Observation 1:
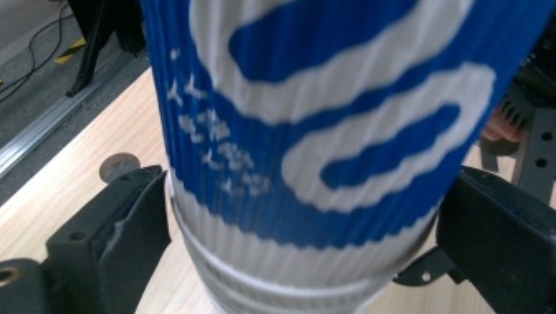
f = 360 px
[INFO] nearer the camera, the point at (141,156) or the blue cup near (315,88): the blue cup near (315,88)
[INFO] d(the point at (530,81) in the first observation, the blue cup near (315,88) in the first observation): 131 mm
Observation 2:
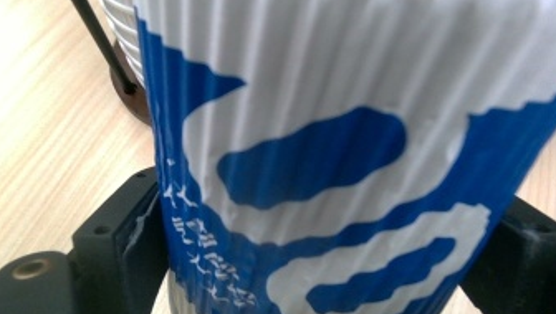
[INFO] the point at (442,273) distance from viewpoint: 65 mm
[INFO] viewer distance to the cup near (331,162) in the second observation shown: 49 mm
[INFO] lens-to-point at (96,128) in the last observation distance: 226 mm
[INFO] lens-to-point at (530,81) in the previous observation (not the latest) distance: 140 mm
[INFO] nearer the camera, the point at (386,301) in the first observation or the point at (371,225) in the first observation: the point at (371,225) in the first observation
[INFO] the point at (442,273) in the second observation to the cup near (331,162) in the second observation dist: 34 mm
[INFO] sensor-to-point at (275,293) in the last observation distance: 63 mm
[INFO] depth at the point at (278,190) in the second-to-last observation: 60 mm
